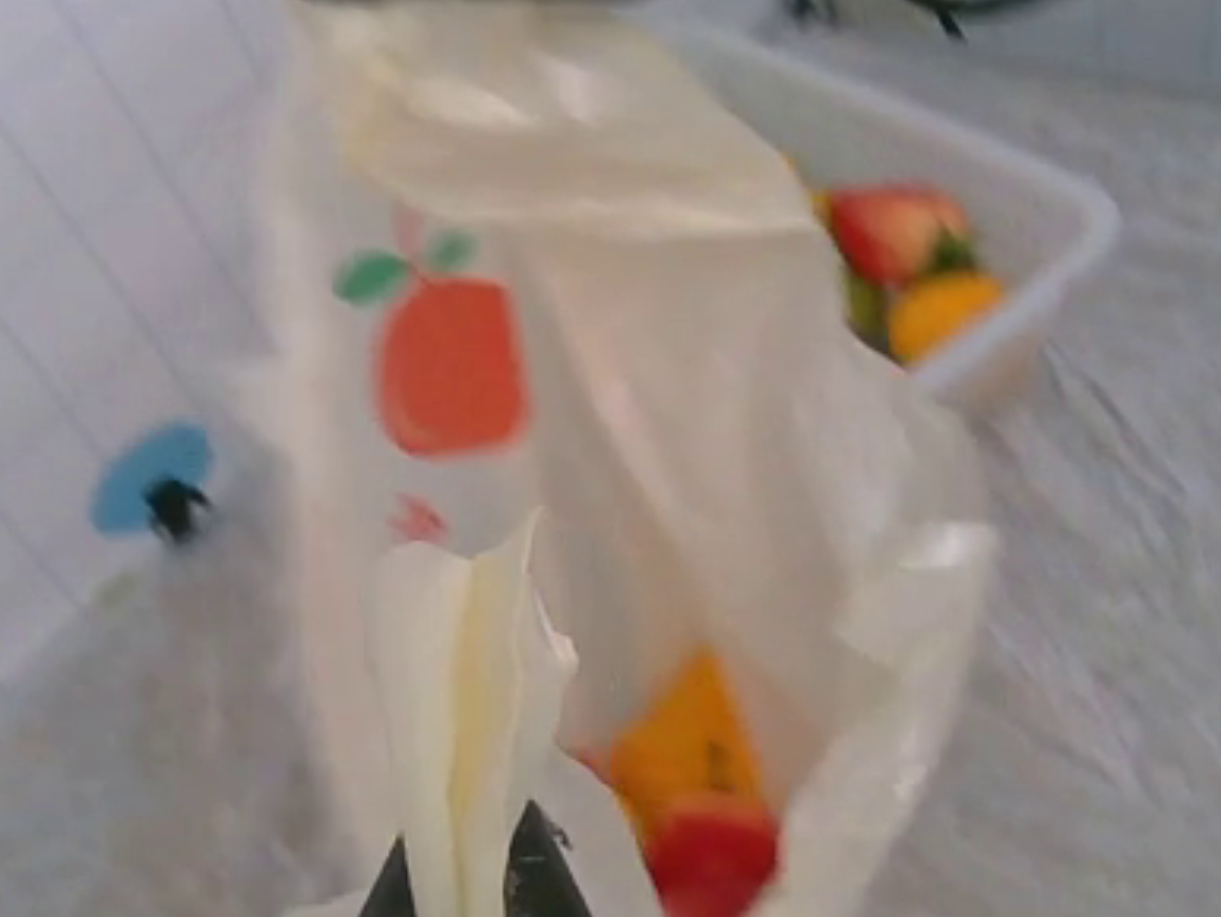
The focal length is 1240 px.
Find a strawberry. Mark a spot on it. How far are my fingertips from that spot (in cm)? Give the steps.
Where the fingertips would meet: at (472, 862), depth ≈ 9.6 cm
Strawberry: at (906, 232), depth ≈ 60.7 cm
Ahead = object depth − fingertip depth = 60.7 − 9.6 = 51.1 cm
Right of the fingertips ≈ 22.0 cm
Down from the fingertips ≈ -13.3 cm
Straight-line distance = √(ahead² + right² + down²) = √(51.1² + 22.0² + (-13.3)²) = 57.2 cm
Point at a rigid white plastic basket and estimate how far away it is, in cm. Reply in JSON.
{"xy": [1045, 222], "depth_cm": 57.8}
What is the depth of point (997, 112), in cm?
78.4
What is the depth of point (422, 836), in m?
0.083
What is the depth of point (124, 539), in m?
0.786
